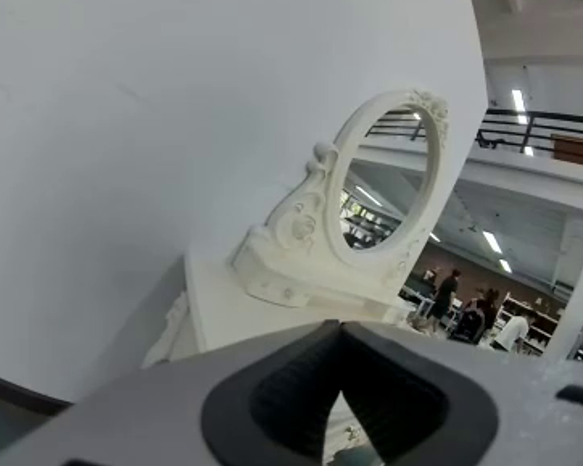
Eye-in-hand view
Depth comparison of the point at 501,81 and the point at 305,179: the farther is the point at 501,81.
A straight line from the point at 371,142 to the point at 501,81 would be 346.5 centimetres long.
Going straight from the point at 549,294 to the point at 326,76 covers 705.1 centimetres.
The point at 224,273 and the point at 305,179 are 33.5 centimetres apart.
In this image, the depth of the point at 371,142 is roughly 379.4 centimetres.
